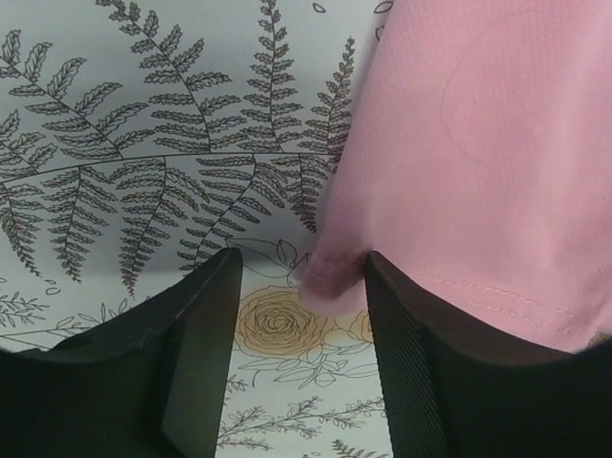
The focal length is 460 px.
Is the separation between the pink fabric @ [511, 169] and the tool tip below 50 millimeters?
No.
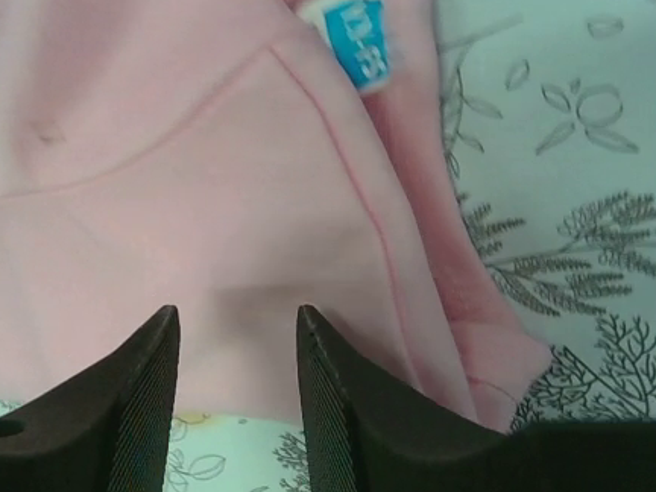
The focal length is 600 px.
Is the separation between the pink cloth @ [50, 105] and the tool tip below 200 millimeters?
Yes.
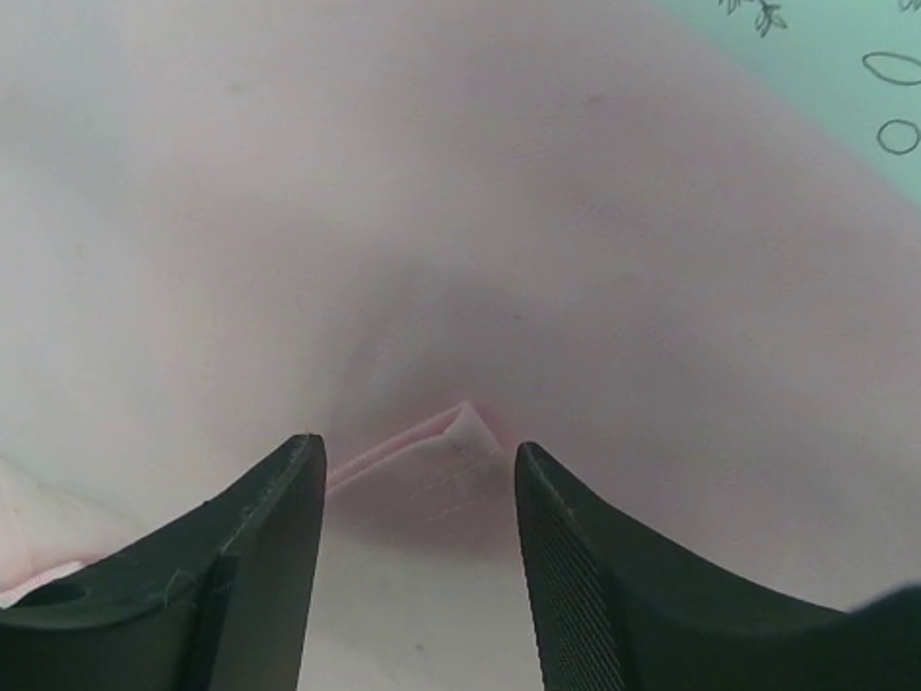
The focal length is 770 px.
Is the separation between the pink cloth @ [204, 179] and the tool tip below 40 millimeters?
No.
